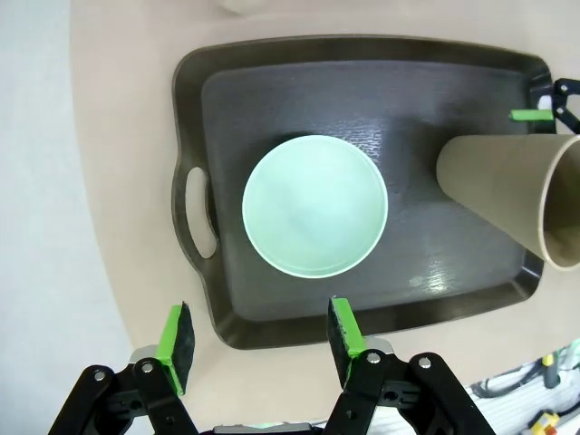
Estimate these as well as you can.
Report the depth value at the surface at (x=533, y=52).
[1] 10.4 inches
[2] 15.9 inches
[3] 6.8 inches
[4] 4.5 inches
[1] 10.4 inches
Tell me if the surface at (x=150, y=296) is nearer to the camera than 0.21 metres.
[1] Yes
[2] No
[2] No
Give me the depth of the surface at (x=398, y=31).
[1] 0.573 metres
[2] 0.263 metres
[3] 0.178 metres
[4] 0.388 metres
[2] 0.263 metres
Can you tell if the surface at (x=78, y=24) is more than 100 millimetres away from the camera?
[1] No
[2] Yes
[2] Yes
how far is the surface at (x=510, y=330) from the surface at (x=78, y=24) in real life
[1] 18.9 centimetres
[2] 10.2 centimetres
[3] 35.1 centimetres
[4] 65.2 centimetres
[4] 65.2 centimetres
